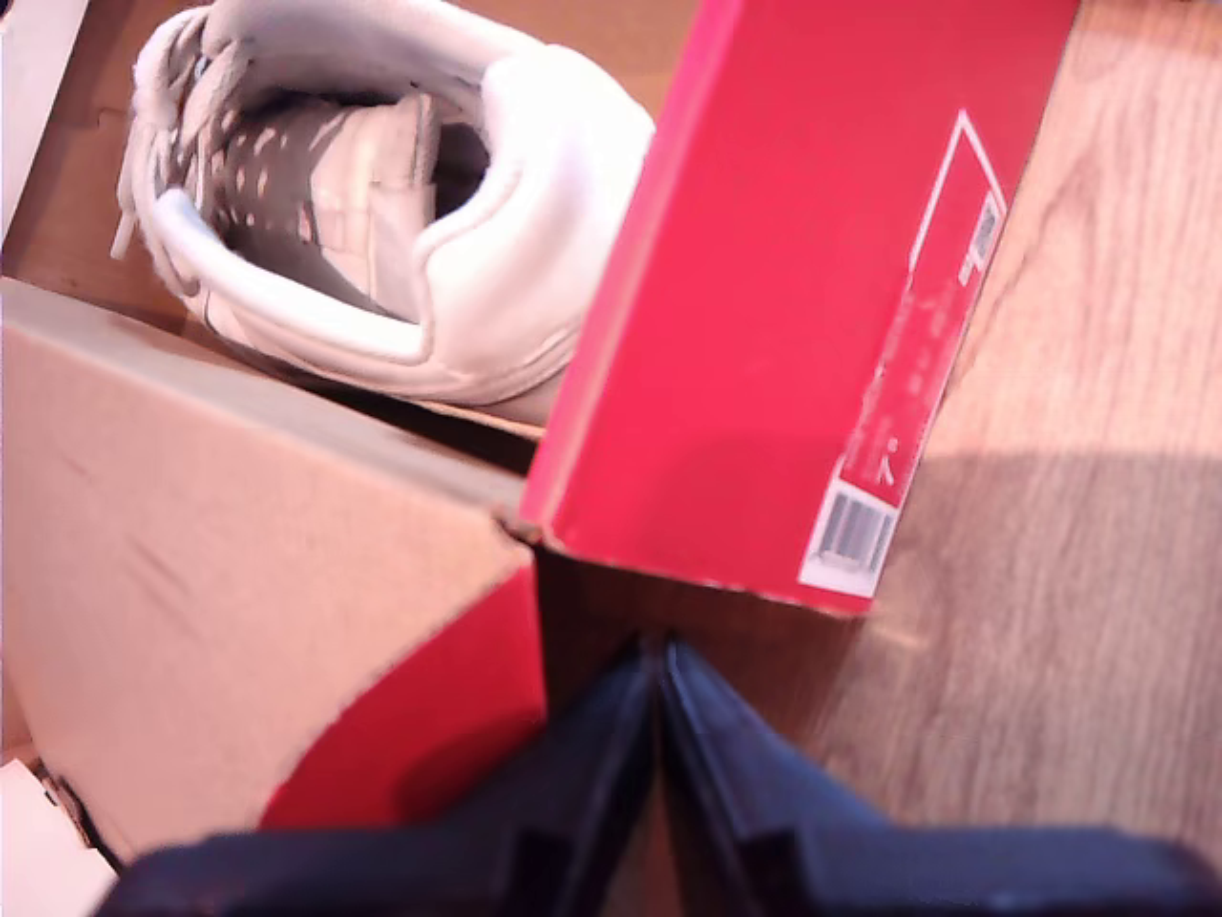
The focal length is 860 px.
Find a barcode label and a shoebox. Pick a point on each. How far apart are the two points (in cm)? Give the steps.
Barcode label: pixel (854, 526), depth ≈ 16.0 cm
Shoebox: pixel (273, 583), depth ≈ 14.4 cm
Offset across the image ≈ 10.1 cm
Depth offset = 16.0 - 14.4 = 1.6 cm
Distance = √(offset across the image² + depth offset²) = √(10.1² + 1.6²) = 10.2 cm
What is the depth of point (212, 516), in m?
0.154
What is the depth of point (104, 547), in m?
0.198
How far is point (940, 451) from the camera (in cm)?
18.8
